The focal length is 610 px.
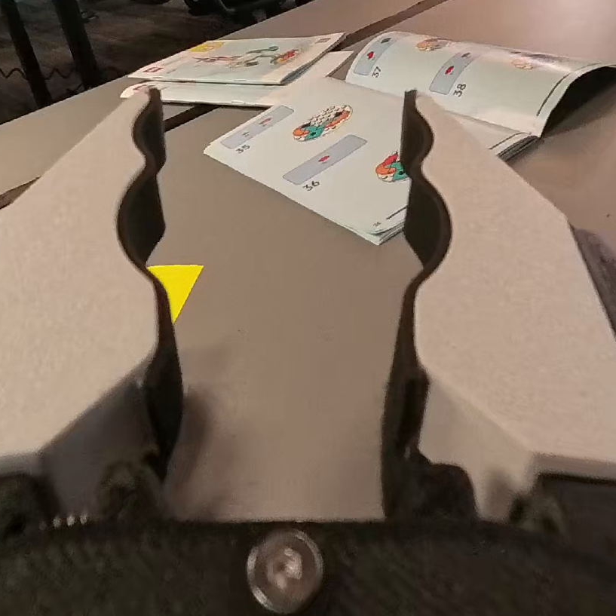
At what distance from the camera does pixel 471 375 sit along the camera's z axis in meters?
0.075

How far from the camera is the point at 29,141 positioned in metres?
0.476

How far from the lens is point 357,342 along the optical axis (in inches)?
9.71

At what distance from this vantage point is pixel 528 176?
31.2 cm

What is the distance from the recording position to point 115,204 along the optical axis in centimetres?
9.4

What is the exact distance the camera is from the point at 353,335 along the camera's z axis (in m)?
0.250

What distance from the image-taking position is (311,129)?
0.385 metres

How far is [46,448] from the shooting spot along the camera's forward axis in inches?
2.65
